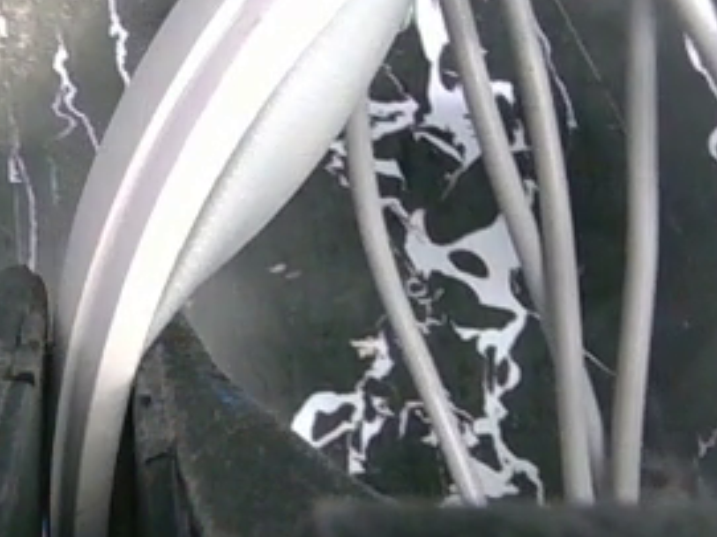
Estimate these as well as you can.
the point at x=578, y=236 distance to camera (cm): 27
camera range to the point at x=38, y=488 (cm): 11
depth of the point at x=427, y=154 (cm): 25
